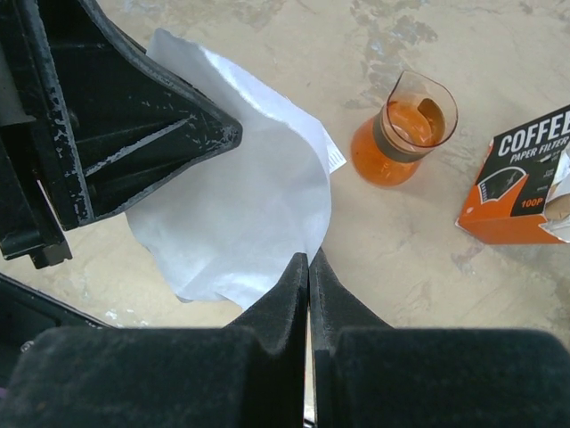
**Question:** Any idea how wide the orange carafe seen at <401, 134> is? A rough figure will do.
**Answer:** around 60 mm

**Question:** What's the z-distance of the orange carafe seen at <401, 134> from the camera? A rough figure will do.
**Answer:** around 404 mm

